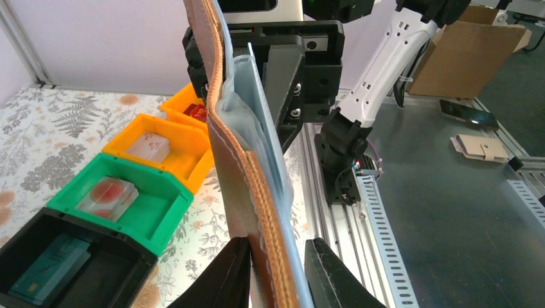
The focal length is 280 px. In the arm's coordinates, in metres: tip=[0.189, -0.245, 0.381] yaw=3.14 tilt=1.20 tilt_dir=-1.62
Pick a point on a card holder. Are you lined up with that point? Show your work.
Card holder: at (258, 212)
Where the gripper would land, going straight down: (279, 253)
Offset right in the image ≈ -0.008 m
Offset up in the image ≈ 0.003 m
Image right, in the arm's axes = (cos(yaw), sin(yaw)) = (cos(3.14), sin(3.14)) = (-1.000, 0.002)
Image up, in the arm's axes = (-sin(yaw), cos(yaw)) = (-0.002, -1.000)
Move = offset right × image right + offset up × image up = -0.008 × (-1.000, 0.002) + 0.003 × (-0.002, -1.000) = (0.008, -0.003) m
Target = tip + move = (0.189, -0.245) + (0.008, -0.003) = (0.197, -0.248) m
Distance to move = √(0.008² + (-0.003)²) = 0.009 m
Lined up (within 0.02 m)? 0.009 < 0.02, so yes
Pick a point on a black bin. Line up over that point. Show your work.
Black bin: at (96, 232)
Where the gripper would land, going straight down: (279, 253)
Offset right in the image ≈ -0.235 m
Offset up in the image ≈ 0.152 m
Image right, in the arm's axes = (cos(yaw), sin(yaw)) = (cos(3.14), sin(3.14)) = (-1.000, 0.002)
Image up, in the arm's axes = (-sin(yaw), cos(yaw)) = (-0.002, -1.000)
Move = offset right × image right + offset up × image up = -0.235 × (-1.000, 0.002) + 0.152 × (-0.002, -1.000) = (0.235, -0.152) m
Target = tip + move = (0.189, -0.245) + (0.235, -0.152) = (0.424, -0.397) m
Distance to move = √(0.235² + (-0.152)²) = 0.280 m
Lined up already (within 0.02 m)? 0.280 ≥ 0.02, so no
